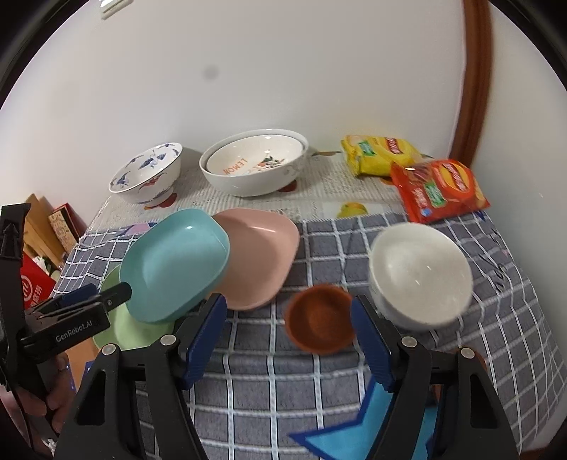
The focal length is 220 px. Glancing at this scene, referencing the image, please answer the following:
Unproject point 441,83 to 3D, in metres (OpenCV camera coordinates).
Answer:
(0.371, -0.383, 0.324)

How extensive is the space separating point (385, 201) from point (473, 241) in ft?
0.568

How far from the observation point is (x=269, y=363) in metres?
0.180

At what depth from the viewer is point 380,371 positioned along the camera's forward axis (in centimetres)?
6.5

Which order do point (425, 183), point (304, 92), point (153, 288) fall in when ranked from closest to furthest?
point (153, 288) → point (425, 183) → point (304, 92)

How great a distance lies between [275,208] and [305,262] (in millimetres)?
106

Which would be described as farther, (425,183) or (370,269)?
(425,183)

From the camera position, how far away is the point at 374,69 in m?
0.330

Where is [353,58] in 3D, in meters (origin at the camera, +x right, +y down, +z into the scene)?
(0.134, -0.375, 0.315)

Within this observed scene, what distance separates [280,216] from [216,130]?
11.55 inches

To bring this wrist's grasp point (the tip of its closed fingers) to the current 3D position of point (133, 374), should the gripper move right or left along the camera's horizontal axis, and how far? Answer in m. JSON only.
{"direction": "left", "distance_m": 0.053}

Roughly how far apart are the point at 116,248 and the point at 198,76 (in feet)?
1.225

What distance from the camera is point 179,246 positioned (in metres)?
0.259

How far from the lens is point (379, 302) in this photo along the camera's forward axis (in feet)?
0.617

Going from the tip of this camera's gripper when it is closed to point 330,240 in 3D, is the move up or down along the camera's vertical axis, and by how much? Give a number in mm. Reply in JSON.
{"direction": "up", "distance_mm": 37}

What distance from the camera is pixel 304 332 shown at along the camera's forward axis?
0.658 feet

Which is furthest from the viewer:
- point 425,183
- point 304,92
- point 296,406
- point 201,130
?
point 201,130

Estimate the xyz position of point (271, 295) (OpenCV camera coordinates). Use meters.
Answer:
(-0.017, 0.054, 0.213)

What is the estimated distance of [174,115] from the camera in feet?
1.251

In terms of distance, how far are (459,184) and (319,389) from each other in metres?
0.365

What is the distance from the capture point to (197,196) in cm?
39.0

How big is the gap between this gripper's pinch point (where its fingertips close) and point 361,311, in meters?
0.050

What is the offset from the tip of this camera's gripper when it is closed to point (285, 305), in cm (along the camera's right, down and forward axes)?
(-0.4, 3.5, 10.7)

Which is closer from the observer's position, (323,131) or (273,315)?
(273,315)

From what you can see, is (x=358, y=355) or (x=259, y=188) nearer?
(x=358, y=355)

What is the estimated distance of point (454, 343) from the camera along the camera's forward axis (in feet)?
0.571

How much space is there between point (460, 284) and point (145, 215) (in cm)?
52.1
